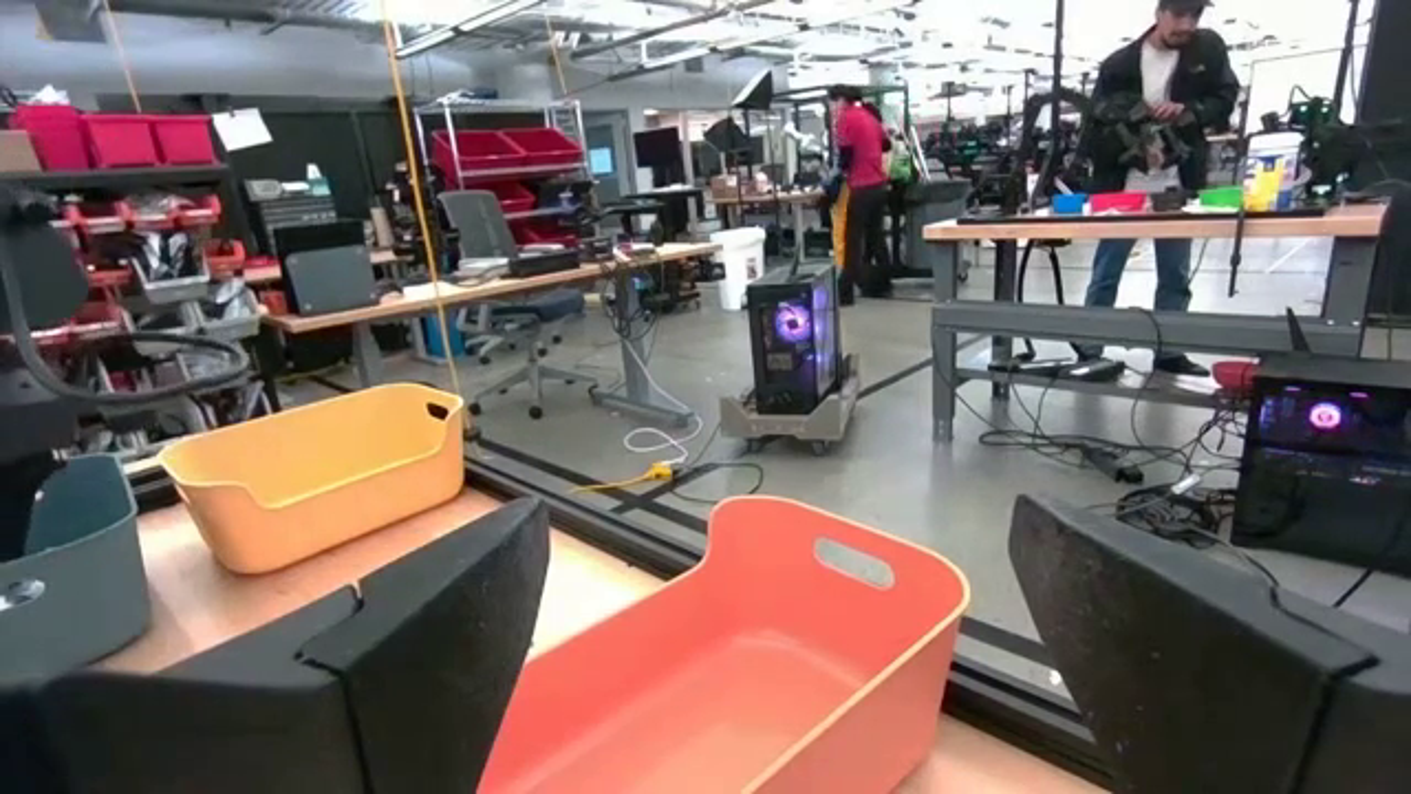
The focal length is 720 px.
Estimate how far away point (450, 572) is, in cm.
7.8
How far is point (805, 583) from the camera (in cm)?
36.0
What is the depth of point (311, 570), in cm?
50.3
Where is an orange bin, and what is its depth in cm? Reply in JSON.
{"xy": [757, 684], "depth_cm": 34.9}
